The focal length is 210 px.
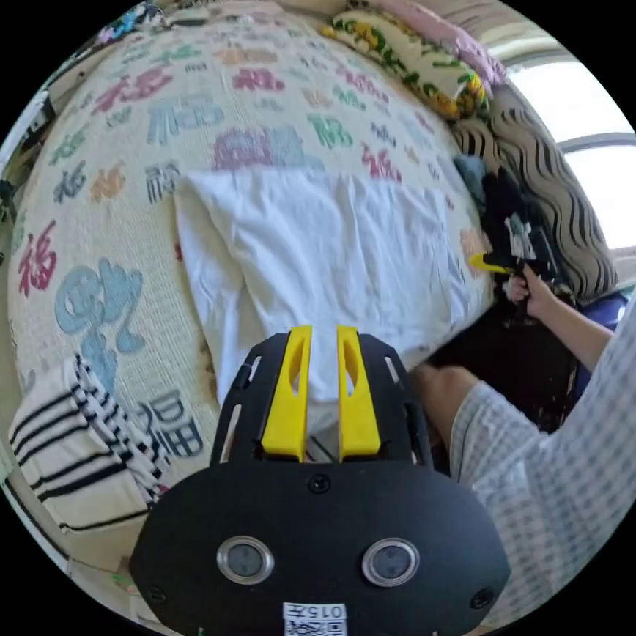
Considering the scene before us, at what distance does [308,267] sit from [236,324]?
135 mm

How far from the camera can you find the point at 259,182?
0.262 metres

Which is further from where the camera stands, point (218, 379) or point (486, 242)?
point (486, 242)

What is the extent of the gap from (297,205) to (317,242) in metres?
0.073

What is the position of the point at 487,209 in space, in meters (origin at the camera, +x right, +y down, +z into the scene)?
(0.764, -0.499, 0.667)

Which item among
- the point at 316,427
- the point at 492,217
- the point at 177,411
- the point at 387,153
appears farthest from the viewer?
the point at 492,217

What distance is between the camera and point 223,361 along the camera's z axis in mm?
253

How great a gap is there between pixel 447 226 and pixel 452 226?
0.132 ft

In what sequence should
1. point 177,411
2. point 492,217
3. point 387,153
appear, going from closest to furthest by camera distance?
point 177,411 < point 387,153 < point 492,217

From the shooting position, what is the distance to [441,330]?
1.498 feet

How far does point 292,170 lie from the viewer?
315mm

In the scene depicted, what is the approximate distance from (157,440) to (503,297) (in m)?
1.209

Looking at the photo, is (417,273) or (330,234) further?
(417,273)

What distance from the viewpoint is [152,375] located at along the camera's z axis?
218mm

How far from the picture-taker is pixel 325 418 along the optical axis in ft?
1.074

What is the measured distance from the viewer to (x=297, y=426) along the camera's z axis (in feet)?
0.219

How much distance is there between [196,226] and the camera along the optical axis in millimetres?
243

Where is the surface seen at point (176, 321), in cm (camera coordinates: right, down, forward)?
(-18.9, 0.3, 23.9)

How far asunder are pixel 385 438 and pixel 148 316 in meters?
0.299

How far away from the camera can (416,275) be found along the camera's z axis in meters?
0.426

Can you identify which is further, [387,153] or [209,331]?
[387,153]

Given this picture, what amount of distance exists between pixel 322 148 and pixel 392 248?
258mm

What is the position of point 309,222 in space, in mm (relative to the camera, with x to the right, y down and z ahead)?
(-15, -161, 328)
